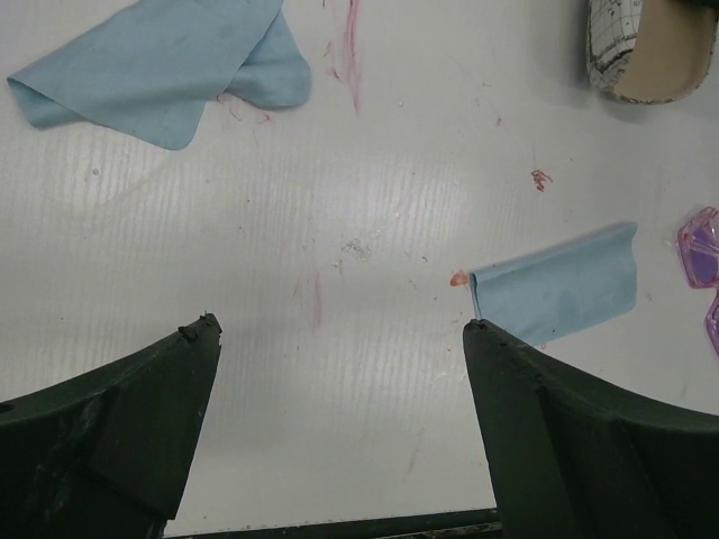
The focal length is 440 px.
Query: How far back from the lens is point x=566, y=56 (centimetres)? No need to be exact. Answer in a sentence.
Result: From the lens, point x=566, y=56 is about 30 centimetres away.
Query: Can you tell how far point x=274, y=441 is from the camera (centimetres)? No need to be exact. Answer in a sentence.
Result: Measured from the camera, point x=274, y=441 is 25 centimetres away.
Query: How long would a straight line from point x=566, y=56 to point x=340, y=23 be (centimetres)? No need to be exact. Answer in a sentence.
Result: Between point x=566, y=56 and point x=340, y=23, the distance is 16 centimetres.
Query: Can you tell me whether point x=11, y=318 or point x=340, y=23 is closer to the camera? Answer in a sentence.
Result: Comparing point x=11, y=318 and point x=340, y=23, the smaller distance from the camera belongs to point x=11, y=318.
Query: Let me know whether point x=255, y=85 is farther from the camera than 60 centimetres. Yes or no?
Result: No
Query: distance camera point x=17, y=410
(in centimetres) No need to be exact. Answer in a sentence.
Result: From the look of it, point x=17, y=410 is 7 centimetres from the camera.
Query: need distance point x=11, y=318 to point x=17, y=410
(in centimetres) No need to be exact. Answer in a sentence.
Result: From point x=11, y=318 to point x=17, y=410 it is 17 centimetres.
